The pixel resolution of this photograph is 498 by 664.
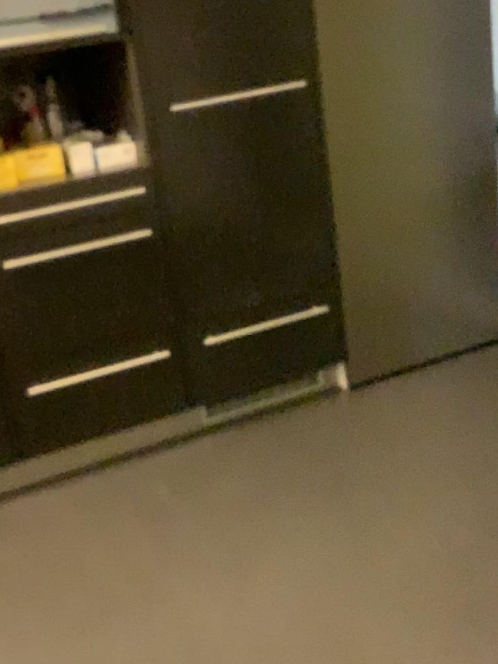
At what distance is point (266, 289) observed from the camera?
11.2ft

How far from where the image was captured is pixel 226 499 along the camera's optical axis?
3.06 meters

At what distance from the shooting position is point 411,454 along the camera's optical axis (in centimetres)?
320

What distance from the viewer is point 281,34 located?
322 centimetres

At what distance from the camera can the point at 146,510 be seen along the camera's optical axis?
10.0 ft

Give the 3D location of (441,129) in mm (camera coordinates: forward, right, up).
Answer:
(3578, 637, 671)

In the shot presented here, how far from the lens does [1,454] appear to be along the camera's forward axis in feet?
10.3

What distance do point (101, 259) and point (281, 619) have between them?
46.8 inches

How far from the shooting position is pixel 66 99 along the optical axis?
3.34 metres

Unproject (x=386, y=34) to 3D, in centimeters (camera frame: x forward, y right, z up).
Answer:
(338, 43, 93)

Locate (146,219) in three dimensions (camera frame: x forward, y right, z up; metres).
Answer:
(3.16, -0.30, 0.33)

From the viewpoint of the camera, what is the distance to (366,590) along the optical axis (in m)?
2.55

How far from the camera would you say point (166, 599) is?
260 cm
